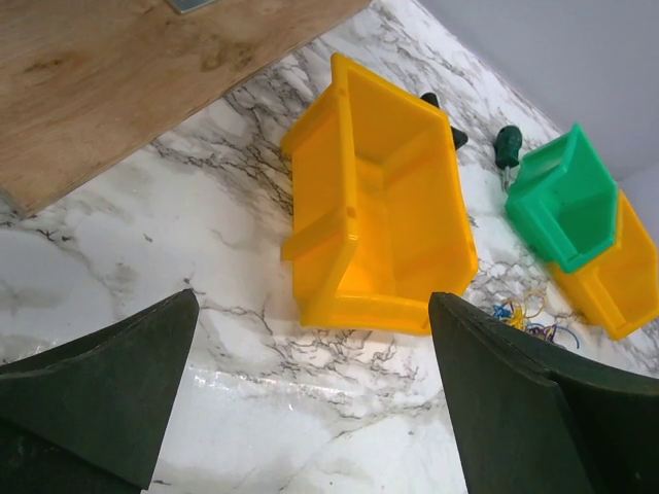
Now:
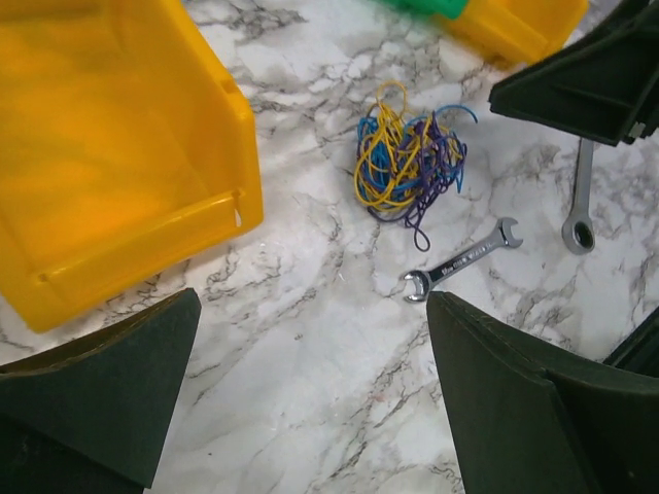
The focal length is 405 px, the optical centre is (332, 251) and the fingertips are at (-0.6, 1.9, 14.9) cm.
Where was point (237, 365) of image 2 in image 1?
[369, 427]
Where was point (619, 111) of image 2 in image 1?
out of view
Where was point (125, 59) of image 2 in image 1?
[382, 194]
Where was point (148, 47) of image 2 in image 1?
[415, 197]
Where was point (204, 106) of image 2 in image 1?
[443, 248]
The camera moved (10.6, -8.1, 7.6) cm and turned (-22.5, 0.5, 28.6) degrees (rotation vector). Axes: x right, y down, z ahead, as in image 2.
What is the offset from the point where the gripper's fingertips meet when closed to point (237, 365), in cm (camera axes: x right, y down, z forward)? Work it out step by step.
Match in image 1: (369, 427)
Lens distortion: small
With the camera's turn undone = (369, 427) rotated by (22.5, -0.5, -28.6) degrees = (399, 229)
Parallax in x = 399 − 237 = 162 px
Pixels from centre = 399 − 332 = 67 px
Depth = (focal length × move right − pixels from centre × move ahead) ÷ parallax = (405 × 10.6 − 67 × 7.6) ÷ 162 = (4293 − 509.2) ÷ 162 = 3783.8 ÷ 162 = 23.4 cm
Right of the camera = (x − centre x) × depth ÷ focal length = (237 − 332) × 23.4 ÷ 405 = -5.5 cm
Down from the camera = (y − centre y) × depth ÷ focal length = (365 − 251) × 23.4 ÷ 405 = 6.6 cm
Offset = (right, down, depth) − fingertips = (-5.5, 6.6, 23.4) − (-0.6, 1.9, 14.9) = (-4.9, 4.7, 8.5) cm
Would the fingertips close on that exact spot? no
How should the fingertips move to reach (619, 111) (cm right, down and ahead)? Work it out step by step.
Match in image 1: out of view, so can't triangulate
Depth ≈ 24.7 cm
Right of the camera ≈ 17.8 cm
Down from the camera ≈ -8.7 cm
Offset = (right, down, depth) − fingertips = (17.8, -8.7, 24.7) − (-0.6, 1.9, 14.9) = (18.4, -10.6, 9.8) cm
Would the fingertips close on that exact spot? no
